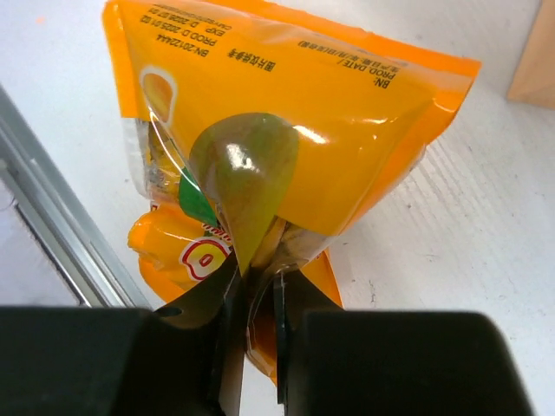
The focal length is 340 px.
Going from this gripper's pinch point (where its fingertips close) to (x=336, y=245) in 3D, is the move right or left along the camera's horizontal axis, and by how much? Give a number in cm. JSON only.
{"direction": "right", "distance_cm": 4.3}

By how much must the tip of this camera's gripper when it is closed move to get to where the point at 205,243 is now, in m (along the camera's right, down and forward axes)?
(-0.027, -0.003, 0.005)

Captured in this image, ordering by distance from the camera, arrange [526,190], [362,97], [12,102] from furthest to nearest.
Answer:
[12,102], [526,190], [362,97]

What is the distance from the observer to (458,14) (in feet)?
0.576

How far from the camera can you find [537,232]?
0.189 metres

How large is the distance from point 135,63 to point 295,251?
0.085 meters

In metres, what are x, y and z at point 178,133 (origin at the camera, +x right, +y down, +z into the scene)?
(-0.032, -0.026, 0.109)

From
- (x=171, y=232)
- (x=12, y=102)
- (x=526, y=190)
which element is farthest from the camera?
(x=12, y=102)

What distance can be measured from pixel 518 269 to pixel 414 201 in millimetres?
71

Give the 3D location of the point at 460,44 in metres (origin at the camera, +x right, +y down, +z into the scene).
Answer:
(0.097, -0.089, 0.178)

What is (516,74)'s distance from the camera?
174 millimetres

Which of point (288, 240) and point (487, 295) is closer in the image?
point (288, 240)

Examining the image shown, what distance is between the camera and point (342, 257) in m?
0.211

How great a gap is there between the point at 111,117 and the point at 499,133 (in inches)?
9.18

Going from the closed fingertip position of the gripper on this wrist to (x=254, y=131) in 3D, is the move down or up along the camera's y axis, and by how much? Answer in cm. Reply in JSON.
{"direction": "up", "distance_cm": 3.9}

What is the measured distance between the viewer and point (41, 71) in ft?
0.732

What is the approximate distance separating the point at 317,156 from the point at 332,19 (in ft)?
0.442

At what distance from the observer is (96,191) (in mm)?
233

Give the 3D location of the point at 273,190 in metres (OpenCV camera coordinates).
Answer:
(-0.001, -0.006, 0.093)

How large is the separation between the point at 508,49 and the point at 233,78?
16.0cm

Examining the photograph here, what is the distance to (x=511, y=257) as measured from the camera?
194mm

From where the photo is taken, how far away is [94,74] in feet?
0.712

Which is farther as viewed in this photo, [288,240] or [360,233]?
[360,233]

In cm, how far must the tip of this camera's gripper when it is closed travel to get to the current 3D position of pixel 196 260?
3.3

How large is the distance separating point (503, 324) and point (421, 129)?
0.173 meters

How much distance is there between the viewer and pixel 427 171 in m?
0.193

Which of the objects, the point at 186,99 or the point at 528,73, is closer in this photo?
the point at 186,99
